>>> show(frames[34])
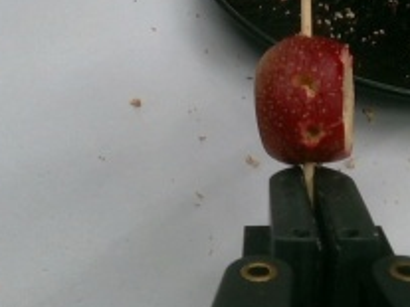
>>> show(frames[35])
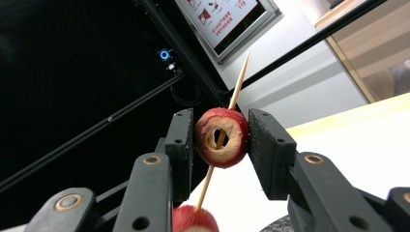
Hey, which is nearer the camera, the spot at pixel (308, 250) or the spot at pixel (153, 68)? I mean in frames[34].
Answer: The spot at pixel (308, 250).
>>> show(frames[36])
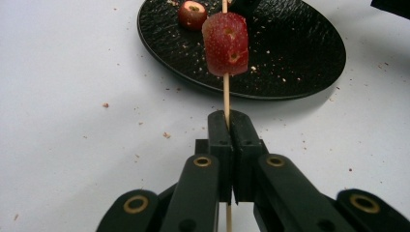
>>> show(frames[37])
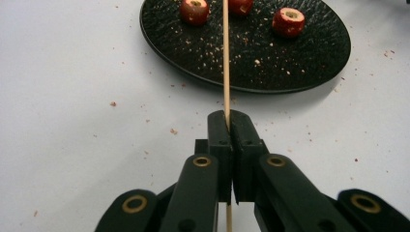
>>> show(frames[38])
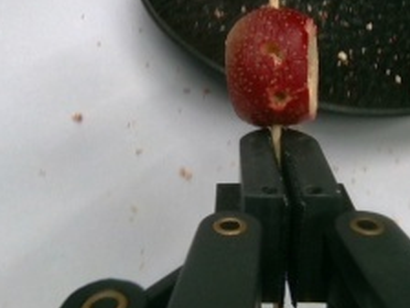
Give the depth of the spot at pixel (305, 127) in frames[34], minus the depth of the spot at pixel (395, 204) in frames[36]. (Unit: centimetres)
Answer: -5.3 cm.
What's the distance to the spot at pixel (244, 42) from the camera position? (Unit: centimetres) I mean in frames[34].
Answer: 20.6 cm.
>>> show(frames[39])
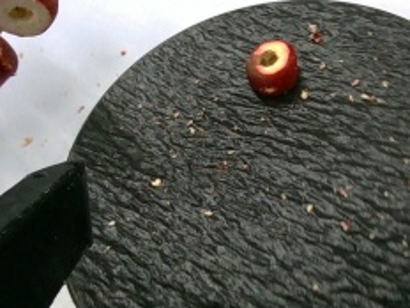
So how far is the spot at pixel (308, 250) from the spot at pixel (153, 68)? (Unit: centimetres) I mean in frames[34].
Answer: 13.8 cm.
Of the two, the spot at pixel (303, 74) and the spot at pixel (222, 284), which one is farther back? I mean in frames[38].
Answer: The spot at pixel (303, 74).
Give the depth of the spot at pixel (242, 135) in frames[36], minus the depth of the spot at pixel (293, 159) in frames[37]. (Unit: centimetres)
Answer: -6.9 cm.
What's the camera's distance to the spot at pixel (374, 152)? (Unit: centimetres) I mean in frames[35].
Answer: 26.2 cm.
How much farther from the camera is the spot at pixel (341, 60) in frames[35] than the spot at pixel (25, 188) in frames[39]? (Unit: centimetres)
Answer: 120.6 cm.
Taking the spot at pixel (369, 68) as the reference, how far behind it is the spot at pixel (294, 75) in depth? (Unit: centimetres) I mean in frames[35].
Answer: 28.3 cm.
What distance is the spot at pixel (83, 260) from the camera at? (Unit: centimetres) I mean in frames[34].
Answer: 14.2 cm.
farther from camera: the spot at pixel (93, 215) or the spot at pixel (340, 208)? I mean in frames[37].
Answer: The spot at pixel (93, 215).
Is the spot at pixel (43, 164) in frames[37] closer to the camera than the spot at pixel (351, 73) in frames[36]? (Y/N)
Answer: Y.
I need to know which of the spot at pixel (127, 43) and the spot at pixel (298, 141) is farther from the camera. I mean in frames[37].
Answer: The spot at pixel (127, 43).
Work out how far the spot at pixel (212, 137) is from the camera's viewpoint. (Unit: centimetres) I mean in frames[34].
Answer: 17.2 cm.
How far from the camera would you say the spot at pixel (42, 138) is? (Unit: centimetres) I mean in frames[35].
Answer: 114.0 cm.
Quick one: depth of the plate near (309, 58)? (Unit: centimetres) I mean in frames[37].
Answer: 19.7 cm.
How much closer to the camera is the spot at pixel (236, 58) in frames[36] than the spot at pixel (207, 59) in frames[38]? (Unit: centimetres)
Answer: 8.8 cm.
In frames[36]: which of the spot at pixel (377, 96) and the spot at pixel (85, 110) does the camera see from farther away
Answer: The spot at pixel (377, 96).
